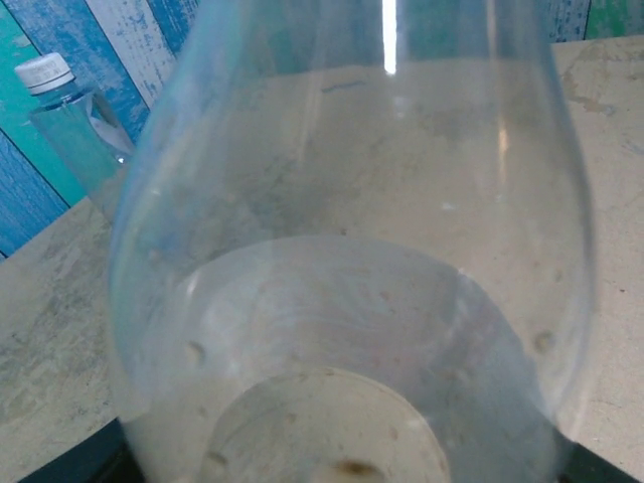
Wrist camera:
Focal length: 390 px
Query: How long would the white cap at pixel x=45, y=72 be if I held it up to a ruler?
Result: 3.1 cm
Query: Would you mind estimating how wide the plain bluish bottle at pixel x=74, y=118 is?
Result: 5.2 cm
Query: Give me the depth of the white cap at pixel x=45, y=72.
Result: 27.2 cm
